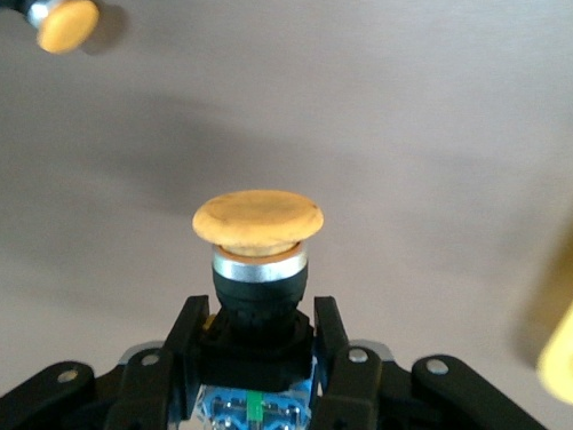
Looking through the camera, the yellow button @ x=71, y=23 is about 25 cm away.
